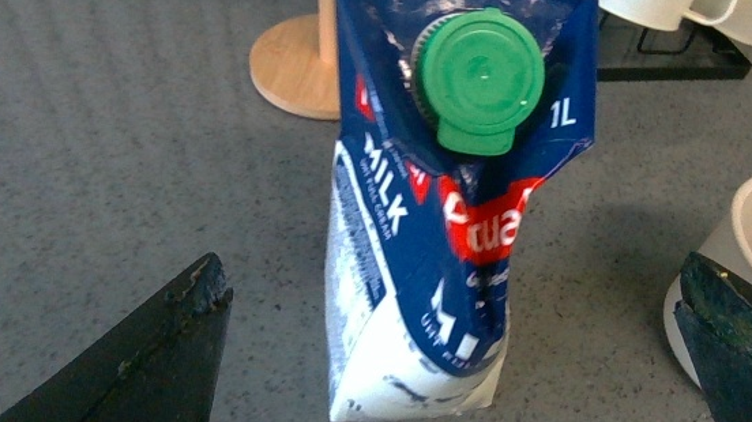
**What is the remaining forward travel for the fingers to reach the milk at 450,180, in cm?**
2.3

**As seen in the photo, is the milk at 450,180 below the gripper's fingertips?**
no

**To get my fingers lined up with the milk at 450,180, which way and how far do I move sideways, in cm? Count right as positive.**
0.3

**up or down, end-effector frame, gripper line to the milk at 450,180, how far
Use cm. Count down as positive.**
-0.3

